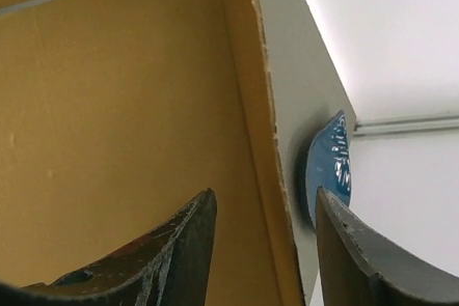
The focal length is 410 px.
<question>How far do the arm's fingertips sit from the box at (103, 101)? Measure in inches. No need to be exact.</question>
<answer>4</answer>
